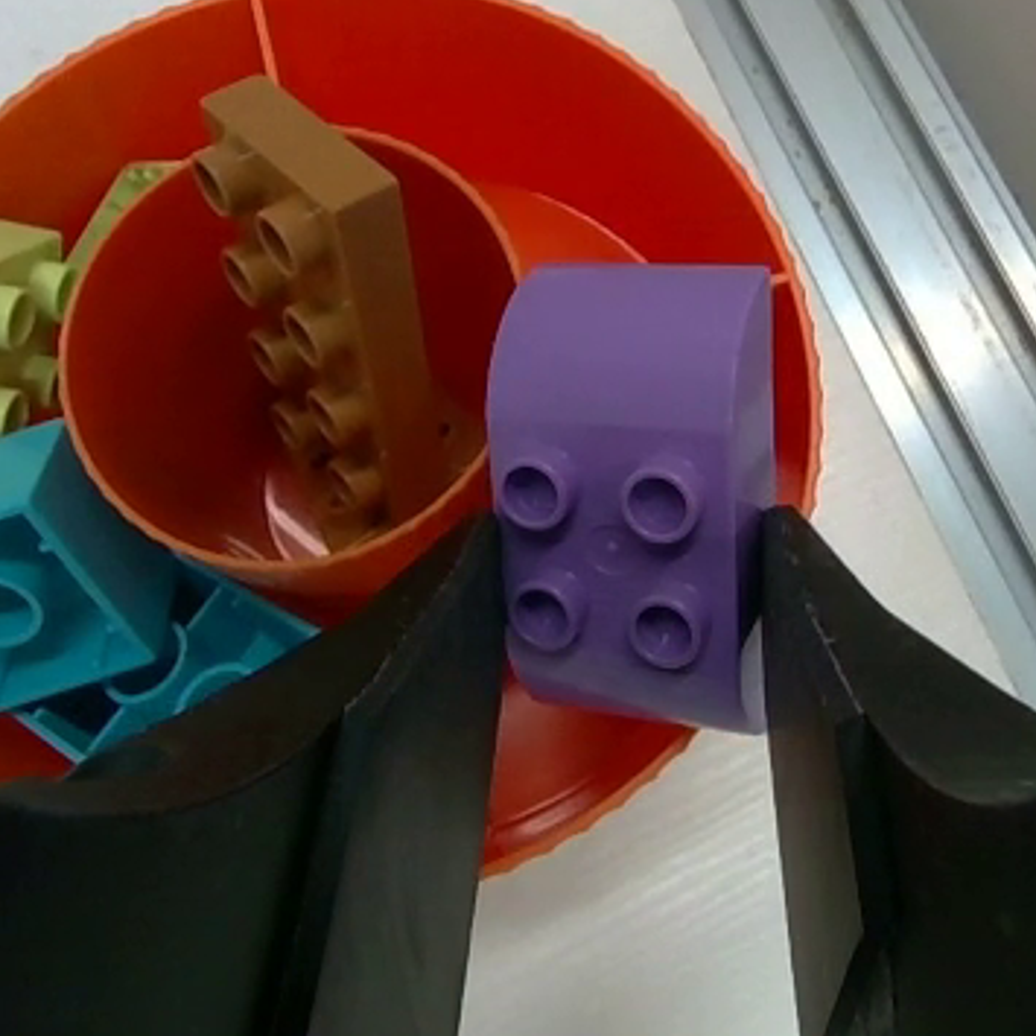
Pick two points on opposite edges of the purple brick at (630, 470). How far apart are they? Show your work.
Physical size: about 5.5 cm
Opposite edges: (630, 267), (630, 713)
Apparent size = 713 - 267 = 446 px
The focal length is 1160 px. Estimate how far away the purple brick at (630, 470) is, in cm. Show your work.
Distance from the camera = focal length * physical size / apparent size = 1160 * 5.5 / 446 = 14.3 cm
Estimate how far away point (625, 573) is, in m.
0.135
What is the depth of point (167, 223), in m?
0.165
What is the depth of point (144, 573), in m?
0.163
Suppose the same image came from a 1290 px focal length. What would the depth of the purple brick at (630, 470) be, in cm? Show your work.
Distance from the camera = focal length * physical size / apparent size = 1290 * 5.5 / 446 = 15.9 cm
